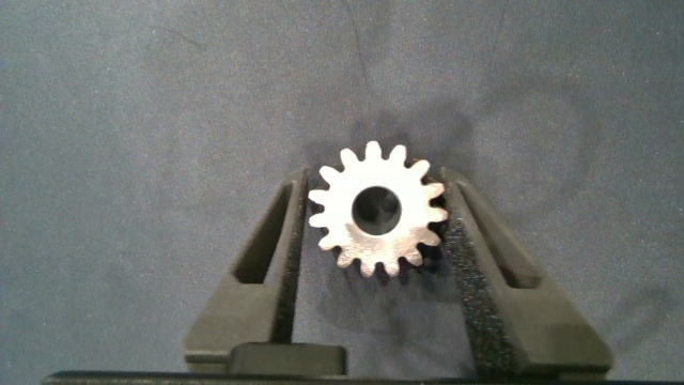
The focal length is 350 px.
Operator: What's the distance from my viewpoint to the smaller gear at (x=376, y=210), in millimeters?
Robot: Around 126 millimeters.
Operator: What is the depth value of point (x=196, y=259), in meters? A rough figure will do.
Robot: Around 0.14 meters.
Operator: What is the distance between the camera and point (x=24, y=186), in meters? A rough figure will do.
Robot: Around 0.15 meters.
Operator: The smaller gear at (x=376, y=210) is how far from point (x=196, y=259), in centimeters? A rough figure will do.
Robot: Around 8 centimeters.
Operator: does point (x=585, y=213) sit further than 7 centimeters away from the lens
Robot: Yes.
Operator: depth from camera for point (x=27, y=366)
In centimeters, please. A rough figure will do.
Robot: Around 16 centimeters.
